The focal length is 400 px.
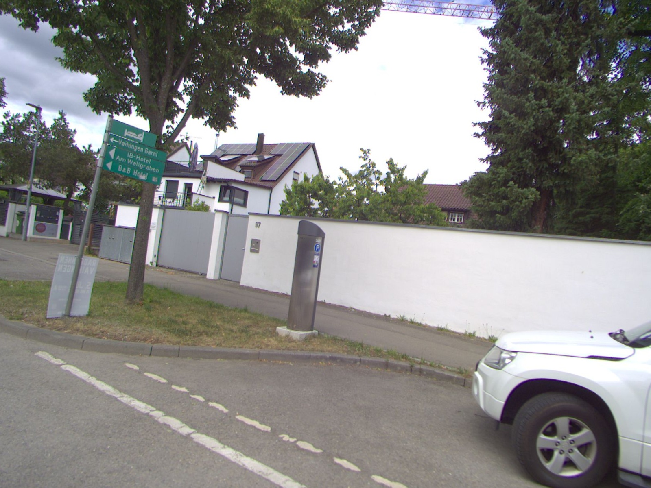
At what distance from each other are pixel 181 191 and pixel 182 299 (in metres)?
24.9

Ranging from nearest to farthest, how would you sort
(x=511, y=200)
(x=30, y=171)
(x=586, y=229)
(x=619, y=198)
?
(x=511, y=200) < (x=619, y=198) < (x=586, y=229) < (x=30, y=171)

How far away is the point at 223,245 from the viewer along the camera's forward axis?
44.5 ft

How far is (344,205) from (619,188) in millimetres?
12403

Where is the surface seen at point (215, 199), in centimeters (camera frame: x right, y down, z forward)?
(-806, -307, 2981)

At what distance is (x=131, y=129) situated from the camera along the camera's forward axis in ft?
20.0

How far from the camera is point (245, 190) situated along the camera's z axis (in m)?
30.4

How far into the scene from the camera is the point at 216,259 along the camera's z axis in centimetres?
1344

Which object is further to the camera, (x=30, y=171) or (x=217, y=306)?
(x=30, y=171)

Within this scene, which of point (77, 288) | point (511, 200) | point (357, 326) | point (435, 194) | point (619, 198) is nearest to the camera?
point (77, 288)

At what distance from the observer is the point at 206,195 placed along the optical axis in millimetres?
30319

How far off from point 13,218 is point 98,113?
55.3 feet

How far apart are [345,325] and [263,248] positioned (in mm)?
5035

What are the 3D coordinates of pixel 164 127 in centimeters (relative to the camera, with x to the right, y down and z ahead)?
(-282, -198, 725)

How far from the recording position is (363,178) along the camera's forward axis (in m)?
24.9

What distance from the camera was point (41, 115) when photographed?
64.1 feet

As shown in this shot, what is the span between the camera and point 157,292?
9.17m

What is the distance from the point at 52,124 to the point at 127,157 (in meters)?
17.9

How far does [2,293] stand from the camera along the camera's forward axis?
6.85 meters

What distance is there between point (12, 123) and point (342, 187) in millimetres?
17882

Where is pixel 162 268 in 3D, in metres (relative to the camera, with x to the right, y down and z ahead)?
(-6.09, 0.90, 15.26)

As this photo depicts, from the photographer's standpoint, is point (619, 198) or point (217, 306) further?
point (619, 198)

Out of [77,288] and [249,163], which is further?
[249,163]
